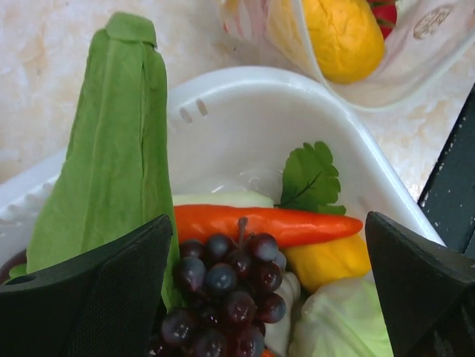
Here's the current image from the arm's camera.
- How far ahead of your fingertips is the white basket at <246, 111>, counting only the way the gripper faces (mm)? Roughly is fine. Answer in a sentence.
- The approach-axis offset between the TCP and the white basket at <246, 111> is 101mm.
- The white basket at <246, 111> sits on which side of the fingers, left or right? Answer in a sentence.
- In this image, the white basket at <246, 111> sits on the gripper's left.
